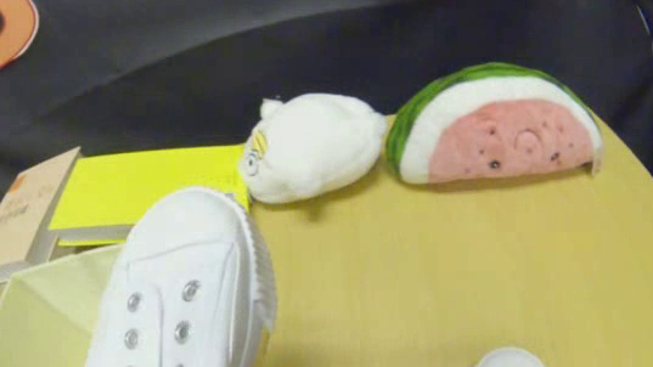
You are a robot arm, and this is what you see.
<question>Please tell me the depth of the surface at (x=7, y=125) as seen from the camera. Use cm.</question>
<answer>Approximately 62.3 cm.</answer>
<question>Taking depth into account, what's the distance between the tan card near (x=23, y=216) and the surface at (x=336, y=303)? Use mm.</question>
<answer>Approximately 456 mm.</answer>
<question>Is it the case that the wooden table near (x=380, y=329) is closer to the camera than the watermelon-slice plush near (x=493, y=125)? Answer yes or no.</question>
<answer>Yes.</answer>
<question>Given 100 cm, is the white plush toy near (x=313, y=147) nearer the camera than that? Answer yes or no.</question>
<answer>Yes.</answer>
